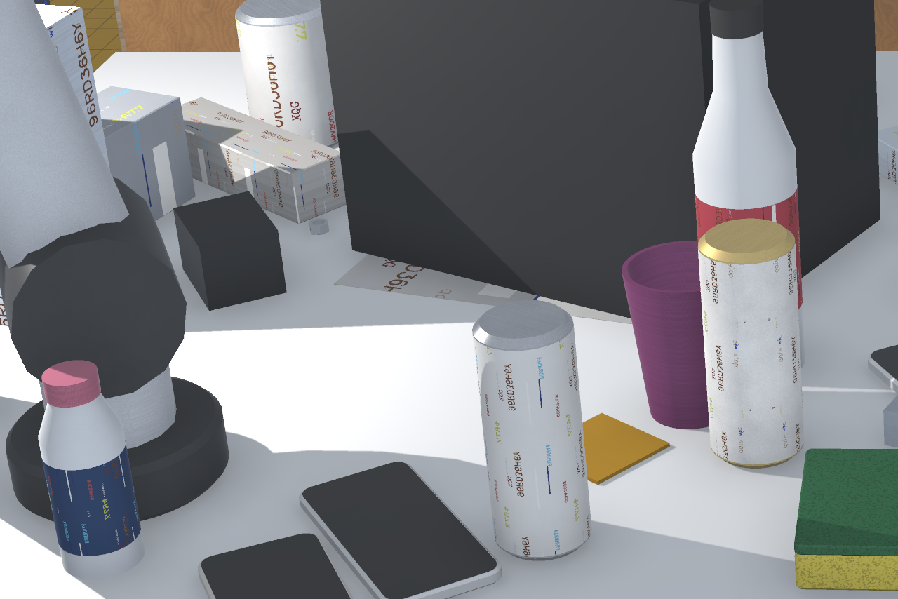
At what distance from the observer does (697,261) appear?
148.0cm

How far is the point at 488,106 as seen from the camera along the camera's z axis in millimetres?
1609

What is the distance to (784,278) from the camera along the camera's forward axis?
1372 mm

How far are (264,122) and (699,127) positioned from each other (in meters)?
0.464

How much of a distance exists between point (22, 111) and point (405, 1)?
34.7cm

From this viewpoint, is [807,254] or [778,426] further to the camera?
[807,254]

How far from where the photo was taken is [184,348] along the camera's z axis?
1632 mm

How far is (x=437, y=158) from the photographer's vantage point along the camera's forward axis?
1.657m

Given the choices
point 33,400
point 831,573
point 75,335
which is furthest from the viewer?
point 33,400

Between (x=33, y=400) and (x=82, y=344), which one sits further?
(x=33, y=400)

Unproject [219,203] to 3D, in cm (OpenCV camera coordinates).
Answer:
(-15.6, -6.5, 172.3)

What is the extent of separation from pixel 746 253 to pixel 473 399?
0.237 metres

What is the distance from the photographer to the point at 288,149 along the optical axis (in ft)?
5.969

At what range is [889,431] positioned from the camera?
4.671ft

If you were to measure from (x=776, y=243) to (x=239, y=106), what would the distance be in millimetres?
745

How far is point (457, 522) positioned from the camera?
1.384 metres

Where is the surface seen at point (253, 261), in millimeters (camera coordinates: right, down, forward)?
(-130, -25, 1676)

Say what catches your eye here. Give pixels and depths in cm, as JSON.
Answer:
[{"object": "bottle", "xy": [88, 475], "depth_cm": 135.6}, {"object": "can", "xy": [532, 429], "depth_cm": 131.6}]
